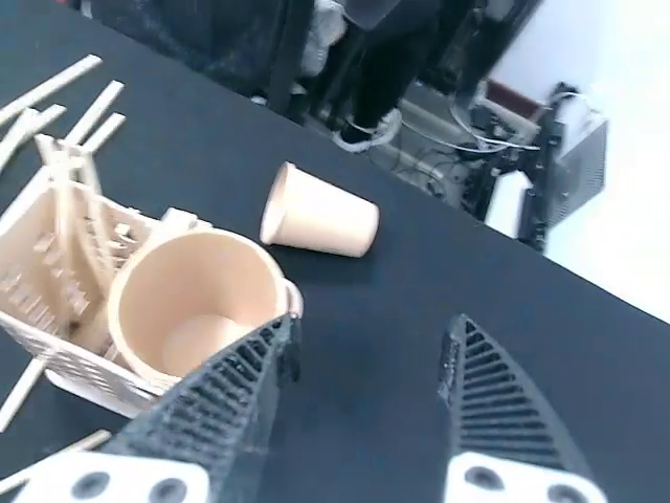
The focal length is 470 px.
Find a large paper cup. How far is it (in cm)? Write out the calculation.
Location: (310, 214)
Edge pixels: (268, 199), (369, 245)
Span in the image = sqrt((369 - 268)**2 + (245 - 199)**2) = 111 px
Actual span ~ 10.2 cm
Distance from the camera = focal length * actual span / span in the image = 470 * 10.2 / 111 = 43.2 cm
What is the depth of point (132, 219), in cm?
28.2
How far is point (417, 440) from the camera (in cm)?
39.3
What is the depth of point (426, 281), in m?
0.47
